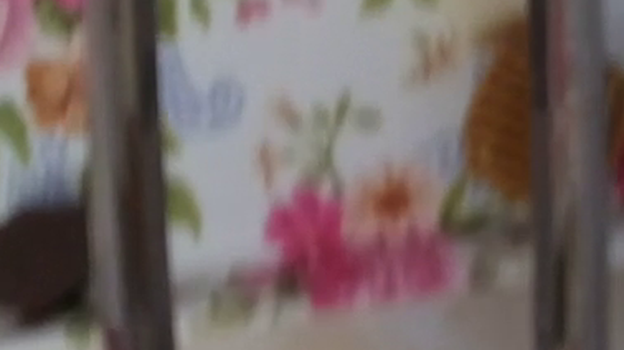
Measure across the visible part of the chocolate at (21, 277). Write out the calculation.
Real span ≈ 2.1 cm
Edges: (16, 215), (25, 325)
Apparent span = sqrt((25 - 16)^2 + (325 - 215)^2) = 110 px
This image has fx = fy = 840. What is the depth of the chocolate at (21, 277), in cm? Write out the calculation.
Depth = focal length * real span / apparent span = 840 * 2.1 / 110 = 16.0 cm
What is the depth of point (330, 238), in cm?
15.3
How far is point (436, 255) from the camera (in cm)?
14.4
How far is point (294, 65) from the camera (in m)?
0.15
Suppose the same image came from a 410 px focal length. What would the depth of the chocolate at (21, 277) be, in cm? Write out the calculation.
Depth = focal length * real span / apparent span = 410 * 2.1 / 110 = 7.8 cm
